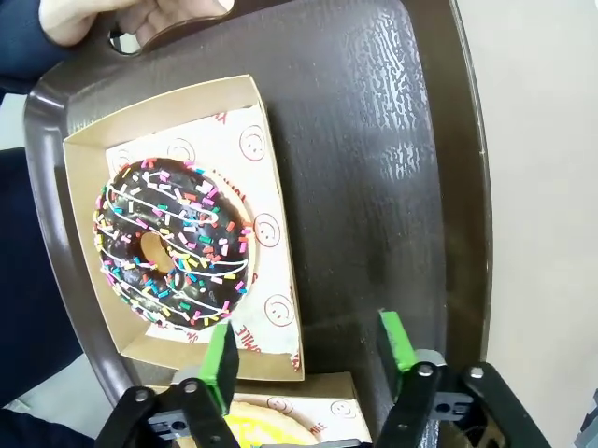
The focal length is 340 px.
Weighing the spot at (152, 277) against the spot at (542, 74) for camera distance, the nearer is the spot at (152, 277).
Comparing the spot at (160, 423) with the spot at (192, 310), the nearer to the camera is the spot at (160, 423).
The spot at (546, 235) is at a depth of 0.327m.
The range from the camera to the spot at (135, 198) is 0.136m.
